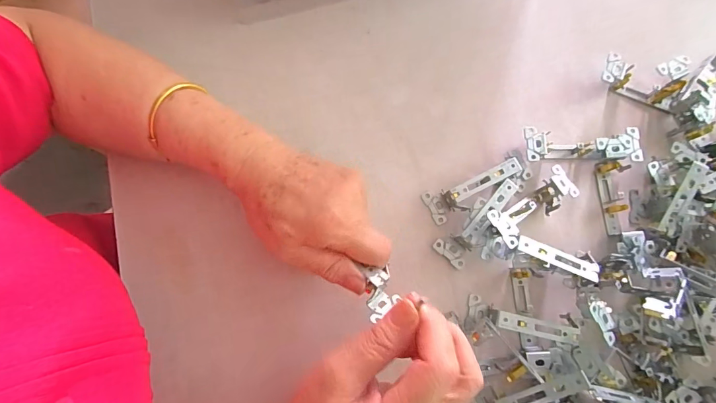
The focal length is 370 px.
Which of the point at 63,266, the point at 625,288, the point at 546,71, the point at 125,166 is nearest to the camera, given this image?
the point at 63,266

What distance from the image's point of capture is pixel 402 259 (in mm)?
334

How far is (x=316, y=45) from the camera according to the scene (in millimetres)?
379

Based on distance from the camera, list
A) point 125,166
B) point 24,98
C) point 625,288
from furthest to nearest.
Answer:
point 125,166
point 625,288
point 24,98

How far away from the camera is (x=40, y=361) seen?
18.4cm

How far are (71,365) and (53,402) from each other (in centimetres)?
1.8

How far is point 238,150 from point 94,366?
0.161 meters

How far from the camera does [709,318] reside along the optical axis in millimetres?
302

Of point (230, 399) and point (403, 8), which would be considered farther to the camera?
point (403, 8)

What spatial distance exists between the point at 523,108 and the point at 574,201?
0.103 m

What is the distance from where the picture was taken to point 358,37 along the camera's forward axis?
0.380m

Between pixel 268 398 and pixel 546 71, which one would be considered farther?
pixel 546 71

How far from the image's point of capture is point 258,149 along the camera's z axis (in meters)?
0.285

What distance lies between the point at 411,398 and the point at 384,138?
0.230 m

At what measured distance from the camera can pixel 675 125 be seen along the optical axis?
372 millimetres

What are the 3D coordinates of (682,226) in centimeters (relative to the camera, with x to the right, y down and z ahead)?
(28.2, 2.2, 32.2)

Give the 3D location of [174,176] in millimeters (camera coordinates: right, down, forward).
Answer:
(-168, -23, 341)

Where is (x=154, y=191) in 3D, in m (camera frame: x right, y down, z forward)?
(-0.188, -0.009, 0.344)

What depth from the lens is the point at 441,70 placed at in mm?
381

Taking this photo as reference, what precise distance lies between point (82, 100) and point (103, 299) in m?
0.162

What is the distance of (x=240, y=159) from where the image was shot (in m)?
0.277

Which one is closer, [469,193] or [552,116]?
[469,193]

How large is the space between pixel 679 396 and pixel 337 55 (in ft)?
1.371
